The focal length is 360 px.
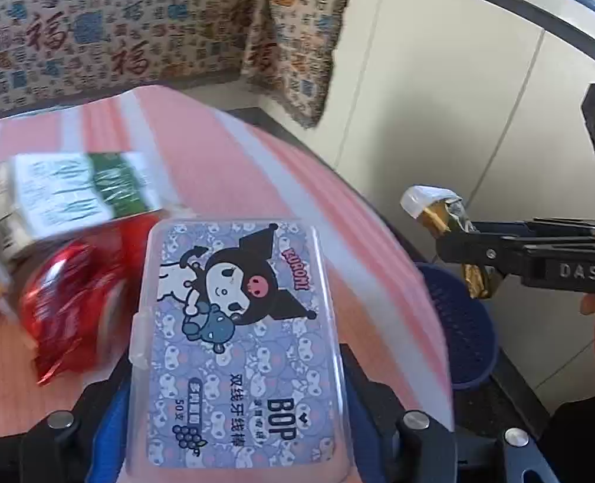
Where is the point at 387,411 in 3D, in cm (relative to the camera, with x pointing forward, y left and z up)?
(8.6, -2.5, -4.4)

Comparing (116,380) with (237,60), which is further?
(237,60)

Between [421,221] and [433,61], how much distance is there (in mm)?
652

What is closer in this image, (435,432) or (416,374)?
(435,432)

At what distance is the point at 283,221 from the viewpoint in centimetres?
12.9

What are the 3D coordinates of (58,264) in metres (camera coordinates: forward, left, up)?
(0.151, 0.117, -0.011)

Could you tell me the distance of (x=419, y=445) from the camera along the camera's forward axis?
0.232 ft

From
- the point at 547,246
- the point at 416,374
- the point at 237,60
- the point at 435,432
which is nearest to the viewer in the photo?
the point at 435,432

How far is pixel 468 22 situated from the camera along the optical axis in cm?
58.6

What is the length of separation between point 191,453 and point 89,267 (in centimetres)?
12.7

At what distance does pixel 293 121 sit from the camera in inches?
46.69

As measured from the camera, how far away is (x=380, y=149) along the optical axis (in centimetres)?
92.6

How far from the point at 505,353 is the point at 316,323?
0.85m

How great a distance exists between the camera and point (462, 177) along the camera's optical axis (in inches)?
29.28

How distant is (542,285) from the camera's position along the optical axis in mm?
146

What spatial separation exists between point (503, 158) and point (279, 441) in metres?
0.74

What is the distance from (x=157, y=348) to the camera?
0.10 metres

